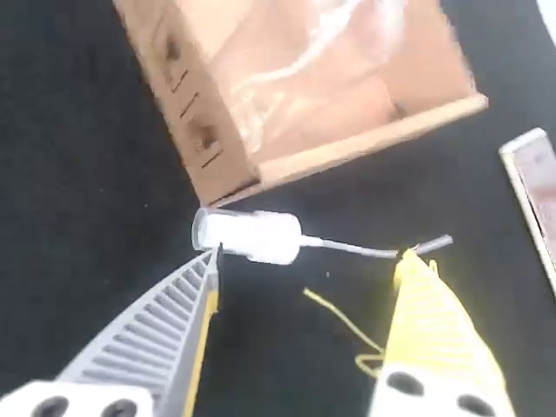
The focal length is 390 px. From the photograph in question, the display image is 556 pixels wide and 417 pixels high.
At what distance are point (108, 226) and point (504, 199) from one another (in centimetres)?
28.2

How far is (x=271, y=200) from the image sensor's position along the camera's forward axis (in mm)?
199

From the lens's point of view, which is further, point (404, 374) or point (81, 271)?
point (81, 271)

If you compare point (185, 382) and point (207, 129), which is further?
point (207, 129)

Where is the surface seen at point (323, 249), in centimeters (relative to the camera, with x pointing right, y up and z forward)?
(3.0, -2.4, 20.9)

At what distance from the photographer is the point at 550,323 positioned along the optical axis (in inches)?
11.36

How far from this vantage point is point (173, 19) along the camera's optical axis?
14.7 cm

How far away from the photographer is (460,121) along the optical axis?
0.297 meters

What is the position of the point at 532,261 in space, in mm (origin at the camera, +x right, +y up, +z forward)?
(200, -43, 297)

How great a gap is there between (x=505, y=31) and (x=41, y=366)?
0.443m

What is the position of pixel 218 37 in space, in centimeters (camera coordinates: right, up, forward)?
(-2.6, 8.8, 20.9)

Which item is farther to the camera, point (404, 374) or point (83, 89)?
point (83, 89)

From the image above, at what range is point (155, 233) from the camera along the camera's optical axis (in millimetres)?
168

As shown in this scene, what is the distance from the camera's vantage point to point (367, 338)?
0.682ft

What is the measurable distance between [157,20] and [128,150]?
0.055 m

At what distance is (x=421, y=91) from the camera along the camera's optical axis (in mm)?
241

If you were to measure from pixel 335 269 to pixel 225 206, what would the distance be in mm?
70

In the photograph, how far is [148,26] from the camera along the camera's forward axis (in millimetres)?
168

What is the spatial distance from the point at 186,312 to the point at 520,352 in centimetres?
26.1

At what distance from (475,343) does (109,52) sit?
0.593ft

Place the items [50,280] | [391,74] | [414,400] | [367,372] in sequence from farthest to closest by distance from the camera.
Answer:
1. [391,74]
2. [367,372]
3. [50,280]
4. [414,400]

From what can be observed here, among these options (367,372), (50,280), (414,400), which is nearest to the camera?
(414,400)

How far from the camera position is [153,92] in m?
0.185
